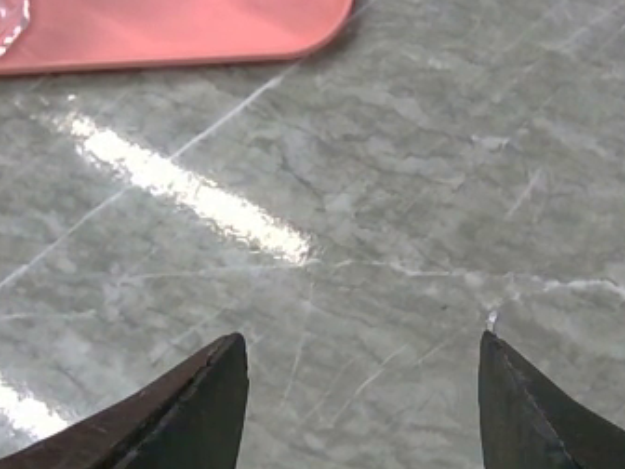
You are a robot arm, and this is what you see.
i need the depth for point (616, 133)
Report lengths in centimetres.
33.5 cm
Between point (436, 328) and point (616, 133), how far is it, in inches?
5.0 in
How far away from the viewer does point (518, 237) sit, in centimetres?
33.0 cm
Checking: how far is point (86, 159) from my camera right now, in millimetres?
366 mm
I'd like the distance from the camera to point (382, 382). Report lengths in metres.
0.323 m
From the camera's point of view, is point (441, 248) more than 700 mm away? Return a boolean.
False
